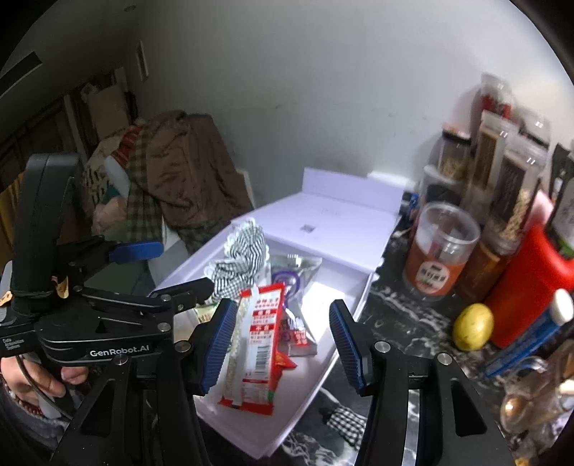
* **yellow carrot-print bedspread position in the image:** Yellow carrot-print bedspread not found
* **viewer distance to the surface at (441, 238):** 7.9 inches
* **red snack packet in view:** Yes
* **pixel of the desk:** (402, 315)
* **greater camera distance (the surface at (173, 294), the surface at (403, 402)):** The surface at (173, 294)
